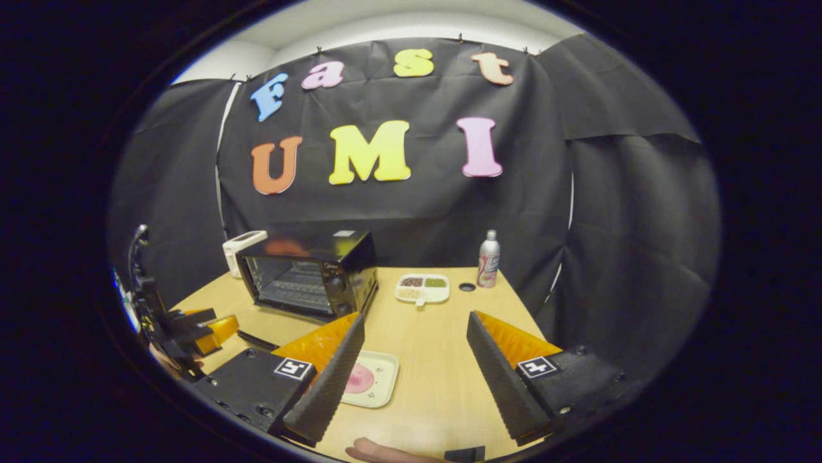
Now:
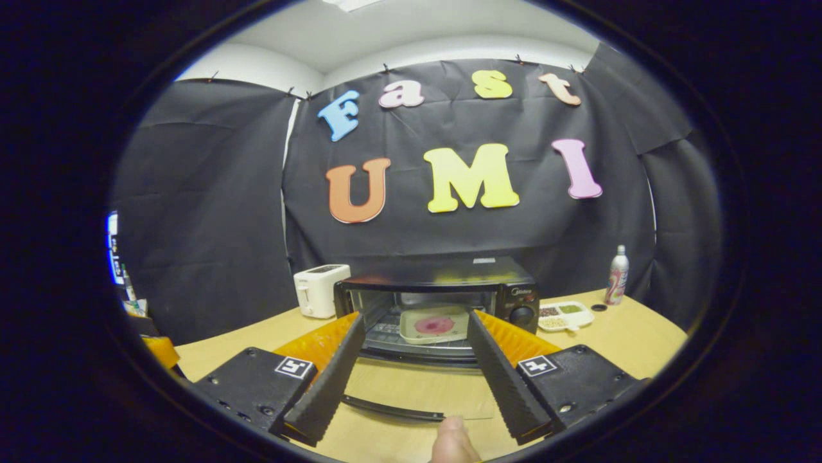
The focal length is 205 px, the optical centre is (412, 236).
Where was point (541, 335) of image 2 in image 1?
[393, 301]
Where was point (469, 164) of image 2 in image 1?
[368, 141]
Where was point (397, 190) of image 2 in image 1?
[307, 164]
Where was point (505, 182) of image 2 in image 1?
[399, 158]
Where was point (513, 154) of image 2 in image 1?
[413, 131]
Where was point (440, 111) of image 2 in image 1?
[353, 90]
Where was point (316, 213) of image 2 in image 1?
[243, 186]
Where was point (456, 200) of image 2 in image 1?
[352, 173]
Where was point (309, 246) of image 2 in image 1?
[239, 215]
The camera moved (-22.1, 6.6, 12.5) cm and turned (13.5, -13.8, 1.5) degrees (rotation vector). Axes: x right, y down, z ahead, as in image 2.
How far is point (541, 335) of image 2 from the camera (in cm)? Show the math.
In image 1: (393, 301)
Lens distortion: too large to triangulate
Depth by eye ≈ 35.8 cm
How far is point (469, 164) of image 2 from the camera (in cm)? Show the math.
In image 1: (368, 141)
Lens distortion: too large to triangulate
Depth by eye ≈ 74.8 cm
